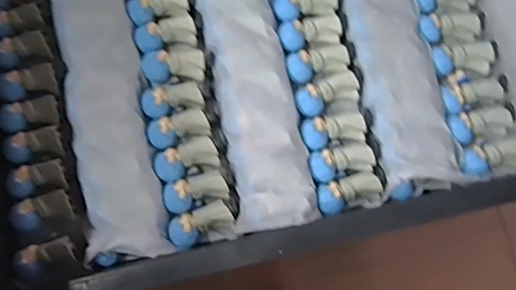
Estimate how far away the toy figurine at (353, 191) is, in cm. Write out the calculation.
Edges: (317, 202), (381, 182)
Real size ≈ 5.7 cm
Apparent size = √((381 − 317)² + (202 − 182)²) = 67 px
Focal length ≈ 500 px
Depth = focal length × real size ÷ apparent size = 500 × 5.7 ÷ 67 = 42.5 cm
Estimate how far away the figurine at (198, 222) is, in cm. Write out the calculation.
Edges: (169, 238), (230, 210)
Real size ≈ 5.7 cm
Apparent size = √((230 − 169)² + (238 − 210)²) = 67 px
Depth = focal length × real size ÷ apparent size = 500 × 5.7 ÷ 67 = 42.5 cm
